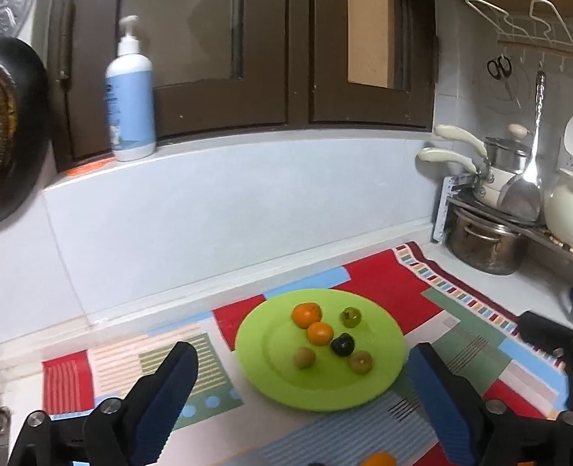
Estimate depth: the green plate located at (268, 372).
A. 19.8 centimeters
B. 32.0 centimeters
B
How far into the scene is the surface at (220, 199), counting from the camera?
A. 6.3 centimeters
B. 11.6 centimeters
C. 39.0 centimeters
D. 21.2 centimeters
C
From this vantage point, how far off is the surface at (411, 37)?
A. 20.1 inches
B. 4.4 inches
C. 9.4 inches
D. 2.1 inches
A
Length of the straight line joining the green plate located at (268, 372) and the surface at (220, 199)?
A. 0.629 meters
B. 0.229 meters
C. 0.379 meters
B
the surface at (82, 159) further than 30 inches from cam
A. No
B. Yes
A
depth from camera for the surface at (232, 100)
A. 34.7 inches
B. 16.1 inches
B
